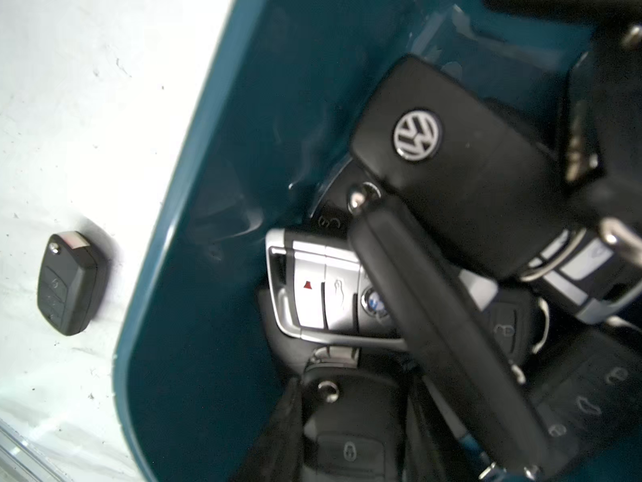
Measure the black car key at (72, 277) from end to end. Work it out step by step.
Actual size ~ 6.3 cm
Edges: (61, 333), (81, 235)
Apparent size = sqrt((81 - 61)**2 + (333 - 235)**2) = 100 px
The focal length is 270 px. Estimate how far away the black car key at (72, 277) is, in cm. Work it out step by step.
Depth = focal length * actual size / apparent size = 270 * 6.3 / 100 = 17.0 cm
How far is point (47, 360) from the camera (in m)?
0.212
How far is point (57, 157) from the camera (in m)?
0.158
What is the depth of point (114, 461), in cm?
22.0
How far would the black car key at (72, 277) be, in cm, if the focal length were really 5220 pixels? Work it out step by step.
Depth = focal length * actual size / apparent size = 5220 * 6.3 / 100 = 328.9 cm
